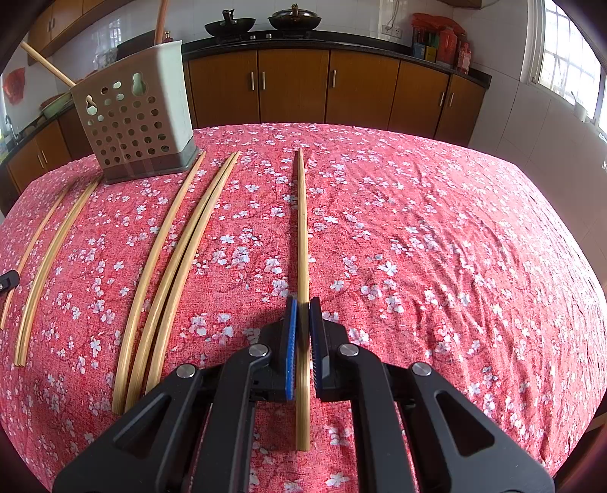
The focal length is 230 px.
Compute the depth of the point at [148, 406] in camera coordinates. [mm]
43 mm

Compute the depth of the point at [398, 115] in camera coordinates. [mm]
1182 mm

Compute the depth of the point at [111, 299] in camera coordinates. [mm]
118 mm

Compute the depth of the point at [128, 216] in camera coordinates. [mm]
171 mm

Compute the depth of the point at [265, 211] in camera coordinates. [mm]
178 mm

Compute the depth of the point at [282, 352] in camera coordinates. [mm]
73 mm

